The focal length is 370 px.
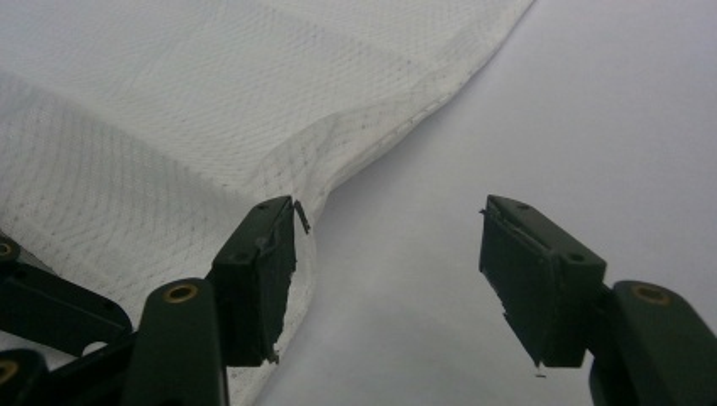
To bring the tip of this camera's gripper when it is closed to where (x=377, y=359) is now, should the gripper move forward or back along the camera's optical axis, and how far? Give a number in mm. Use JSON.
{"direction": "forward", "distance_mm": 32}

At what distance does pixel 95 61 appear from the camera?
238mm

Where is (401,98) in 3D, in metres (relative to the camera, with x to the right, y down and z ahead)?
(0.024, -0.058, 0.205)

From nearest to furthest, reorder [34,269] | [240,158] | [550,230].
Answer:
1. [550,230]
2. [34,269]
3. [240,158]

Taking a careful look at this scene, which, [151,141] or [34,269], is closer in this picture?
[34,269]

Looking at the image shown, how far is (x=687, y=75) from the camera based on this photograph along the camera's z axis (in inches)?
9.02

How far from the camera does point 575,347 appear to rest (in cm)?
7.1

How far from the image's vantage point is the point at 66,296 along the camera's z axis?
0.136m

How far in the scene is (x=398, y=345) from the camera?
0.148m

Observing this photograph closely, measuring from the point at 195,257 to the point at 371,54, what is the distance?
16.8cm

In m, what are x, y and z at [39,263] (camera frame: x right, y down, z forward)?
(-0.142, 0.027, 0.163)

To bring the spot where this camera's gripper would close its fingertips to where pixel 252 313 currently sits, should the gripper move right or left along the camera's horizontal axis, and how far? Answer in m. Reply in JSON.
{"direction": "left", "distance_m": 0.029}

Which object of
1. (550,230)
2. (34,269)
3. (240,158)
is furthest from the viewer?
(240,158)

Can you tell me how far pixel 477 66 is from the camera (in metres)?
0.234

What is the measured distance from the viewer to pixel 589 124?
21.1cm

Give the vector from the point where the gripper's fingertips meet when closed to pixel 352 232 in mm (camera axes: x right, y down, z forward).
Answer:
(-11, 8, 63)

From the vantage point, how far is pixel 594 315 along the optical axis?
68 millimetres

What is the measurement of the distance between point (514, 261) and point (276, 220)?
0.182 feet

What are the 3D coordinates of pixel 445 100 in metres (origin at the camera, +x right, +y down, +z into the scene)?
(0.051, -0.059, 0.214)

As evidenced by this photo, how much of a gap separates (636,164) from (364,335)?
0.171 m

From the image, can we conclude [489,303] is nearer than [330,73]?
Yes

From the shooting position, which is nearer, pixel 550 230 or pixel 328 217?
pixel 550 230

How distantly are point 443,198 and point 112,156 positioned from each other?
0.173 m

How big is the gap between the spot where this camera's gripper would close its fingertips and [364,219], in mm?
67

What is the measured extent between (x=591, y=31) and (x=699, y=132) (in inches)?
4.01

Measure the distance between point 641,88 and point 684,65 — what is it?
38mm

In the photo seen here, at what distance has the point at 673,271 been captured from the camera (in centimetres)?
16.4
